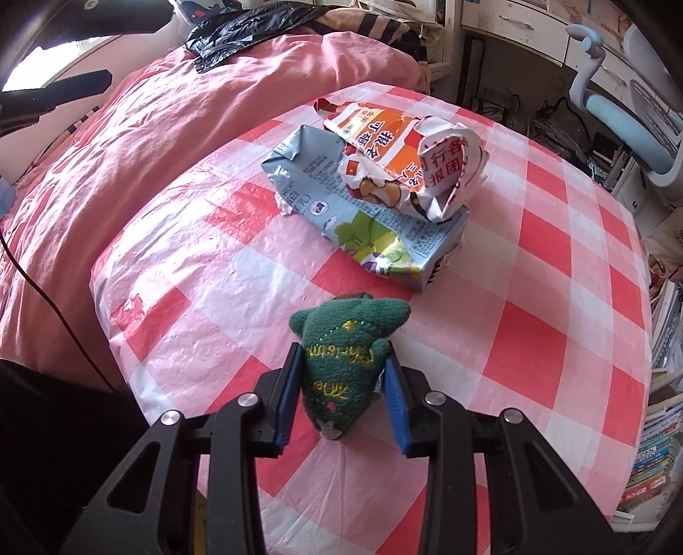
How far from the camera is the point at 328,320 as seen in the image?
0.11 metres

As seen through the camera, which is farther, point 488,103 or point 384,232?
point 488,103

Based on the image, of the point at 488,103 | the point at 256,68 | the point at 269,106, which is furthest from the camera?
the point at 488,103

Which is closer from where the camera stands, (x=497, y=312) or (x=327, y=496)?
(x=327, y=496)

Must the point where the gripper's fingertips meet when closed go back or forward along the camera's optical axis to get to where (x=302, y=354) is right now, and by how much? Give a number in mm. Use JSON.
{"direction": "back", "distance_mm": 23}

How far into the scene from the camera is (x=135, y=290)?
154mm

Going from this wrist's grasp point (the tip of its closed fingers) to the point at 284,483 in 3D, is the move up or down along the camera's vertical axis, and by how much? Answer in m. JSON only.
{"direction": "down", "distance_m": 0.057}

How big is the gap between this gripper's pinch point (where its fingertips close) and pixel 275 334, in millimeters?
40

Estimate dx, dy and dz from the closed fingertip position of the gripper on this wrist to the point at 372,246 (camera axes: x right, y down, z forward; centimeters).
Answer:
(1.5, -5.7, 0.6)

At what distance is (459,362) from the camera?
0.13 m

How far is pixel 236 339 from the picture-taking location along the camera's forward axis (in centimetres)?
13.9

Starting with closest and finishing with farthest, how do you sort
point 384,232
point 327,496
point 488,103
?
point 327,496, point 384,232, point 488,103

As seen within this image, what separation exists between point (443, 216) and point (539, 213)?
0.554ft

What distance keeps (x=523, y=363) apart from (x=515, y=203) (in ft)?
0.48

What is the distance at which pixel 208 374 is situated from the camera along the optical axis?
0.13m

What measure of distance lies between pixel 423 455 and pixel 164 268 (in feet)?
0.65

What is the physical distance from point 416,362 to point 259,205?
16.0 centimetres

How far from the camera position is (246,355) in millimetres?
133

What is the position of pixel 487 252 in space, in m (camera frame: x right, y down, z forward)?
(0.103, -0.024, 0.164)

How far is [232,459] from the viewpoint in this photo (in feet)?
0.16

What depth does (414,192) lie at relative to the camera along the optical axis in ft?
0.35

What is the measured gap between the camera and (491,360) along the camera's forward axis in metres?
0.13

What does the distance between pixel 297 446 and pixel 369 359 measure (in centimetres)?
5.8

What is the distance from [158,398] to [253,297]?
3.47 inches

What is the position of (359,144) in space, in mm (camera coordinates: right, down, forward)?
(11, -85, 141)

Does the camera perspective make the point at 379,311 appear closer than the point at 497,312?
Yes

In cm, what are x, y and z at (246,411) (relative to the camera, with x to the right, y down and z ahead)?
(-2.8, 3.7, 6.8)
